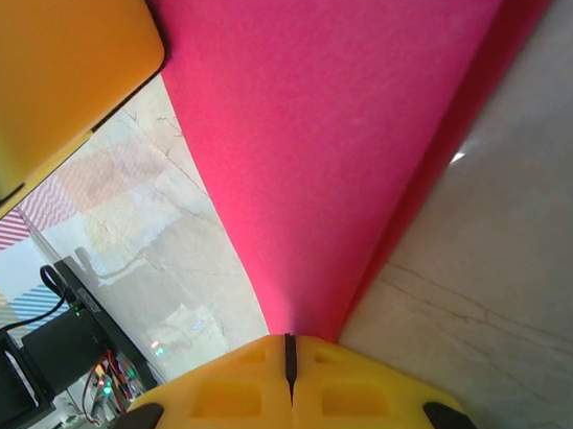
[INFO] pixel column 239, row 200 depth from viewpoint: 0.09 meters.
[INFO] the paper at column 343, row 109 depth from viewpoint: 0.05 meters.
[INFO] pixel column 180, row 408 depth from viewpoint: 0.06 meters.
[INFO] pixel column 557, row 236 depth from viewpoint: 0.04 meters.
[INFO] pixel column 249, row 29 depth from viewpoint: 0.06 meters.
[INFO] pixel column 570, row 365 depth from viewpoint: 0.05 meters.
